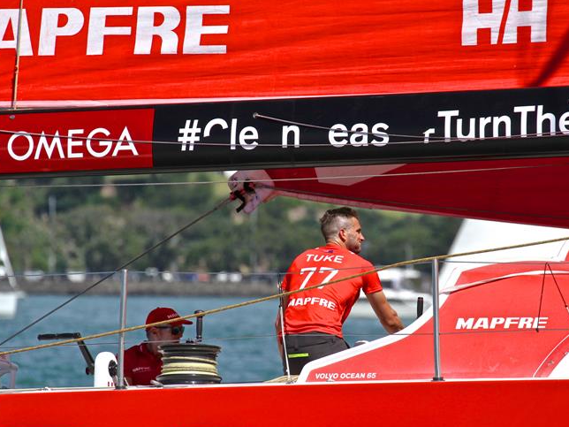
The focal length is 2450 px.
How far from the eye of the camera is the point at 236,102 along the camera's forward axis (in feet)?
34.0

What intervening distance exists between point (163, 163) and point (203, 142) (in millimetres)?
235

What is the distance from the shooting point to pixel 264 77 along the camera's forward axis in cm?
1124

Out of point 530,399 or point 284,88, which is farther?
point 284,88

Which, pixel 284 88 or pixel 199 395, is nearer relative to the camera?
pixel 199 395

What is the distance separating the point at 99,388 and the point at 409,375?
4.05ft

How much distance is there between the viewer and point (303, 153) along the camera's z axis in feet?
33.3

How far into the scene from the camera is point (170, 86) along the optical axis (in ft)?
37.4

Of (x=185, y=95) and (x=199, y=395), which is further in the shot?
(x=185, y=95)

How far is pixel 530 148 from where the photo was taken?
9679 mm

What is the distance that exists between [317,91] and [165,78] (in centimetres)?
78

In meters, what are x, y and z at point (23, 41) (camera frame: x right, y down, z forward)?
(-1.24, -0.81, 11.66)

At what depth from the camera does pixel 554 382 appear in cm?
863

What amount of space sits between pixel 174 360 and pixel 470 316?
6.44 feet

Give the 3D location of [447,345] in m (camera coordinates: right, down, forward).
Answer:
(0.68, 0.55, 10.21)

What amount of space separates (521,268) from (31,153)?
236 cm

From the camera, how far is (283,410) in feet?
30.1

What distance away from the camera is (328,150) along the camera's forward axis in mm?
10104

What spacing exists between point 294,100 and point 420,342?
3.76 ft

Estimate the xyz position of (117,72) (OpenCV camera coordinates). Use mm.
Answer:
(-779, -657, 11482)

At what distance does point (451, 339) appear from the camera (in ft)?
33.6
